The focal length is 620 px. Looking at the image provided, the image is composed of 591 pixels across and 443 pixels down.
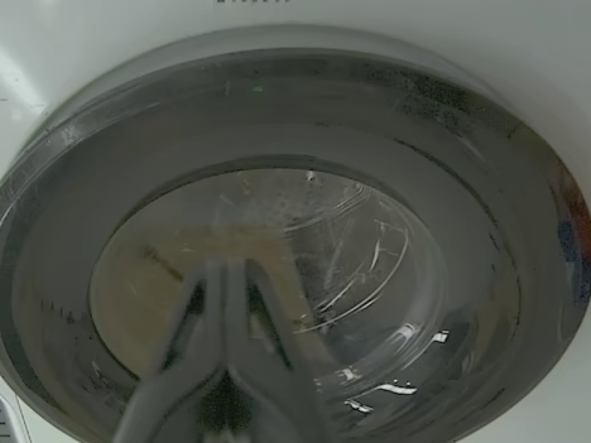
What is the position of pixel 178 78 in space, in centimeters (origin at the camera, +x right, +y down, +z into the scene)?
(-6.9, -8.3, 35.6)

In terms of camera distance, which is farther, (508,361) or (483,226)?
(508,361)

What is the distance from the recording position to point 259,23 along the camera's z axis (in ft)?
1.31

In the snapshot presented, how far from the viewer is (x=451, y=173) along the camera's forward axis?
0.43 m

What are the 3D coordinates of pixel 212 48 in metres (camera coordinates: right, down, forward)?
(-0.051, -0.103, 0.370)

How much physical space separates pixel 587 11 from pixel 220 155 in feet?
0.83

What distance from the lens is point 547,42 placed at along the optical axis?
432mm

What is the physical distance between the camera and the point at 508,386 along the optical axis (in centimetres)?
58.3

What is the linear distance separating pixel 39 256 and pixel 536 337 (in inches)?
15.92

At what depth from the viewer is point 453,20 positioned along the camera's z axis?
0.41 meters

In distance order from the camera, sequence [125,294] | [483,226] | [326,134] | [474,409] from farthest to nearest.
1. [474,409]
2. [125,294]
3. [483,226]
4. [326,134]

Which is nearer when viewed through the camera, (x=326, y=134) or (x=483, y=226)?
(x=326, y=134)

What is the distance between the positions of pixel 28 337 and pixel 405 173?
0.33 meters

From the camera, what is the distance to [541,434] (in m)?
0.70

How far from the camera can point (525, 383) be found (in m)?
0.58

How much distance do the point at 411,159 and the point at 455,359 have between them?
0.758 ft

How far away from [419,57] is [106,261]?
27.9 centimetres

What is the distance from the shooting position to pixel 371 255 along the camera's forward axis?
566mm

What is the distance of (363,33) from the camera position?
406mm

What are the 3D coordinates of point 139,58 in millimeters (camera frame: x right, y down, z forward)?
(-102, -106, 396)

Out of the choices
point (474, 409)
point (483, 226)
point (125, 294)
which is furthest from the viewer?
point (474, 409)

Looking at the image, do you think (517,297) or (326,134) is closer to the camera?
(326,134)

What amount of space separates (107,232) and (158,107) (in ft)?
0.43
